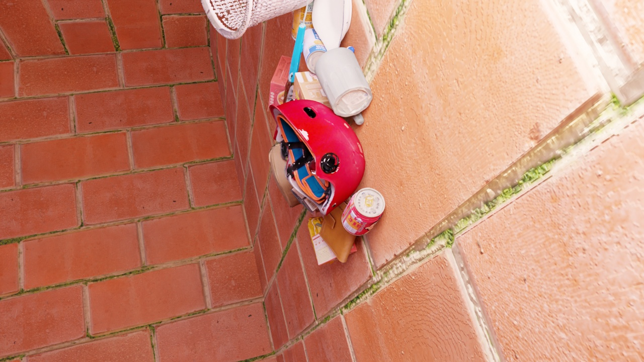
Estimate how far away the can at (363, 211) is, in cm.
89.3
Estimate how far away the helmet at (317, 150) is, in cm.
91.8
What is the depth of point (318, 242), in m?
1.229
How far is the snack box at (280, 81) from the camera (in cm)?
132.6
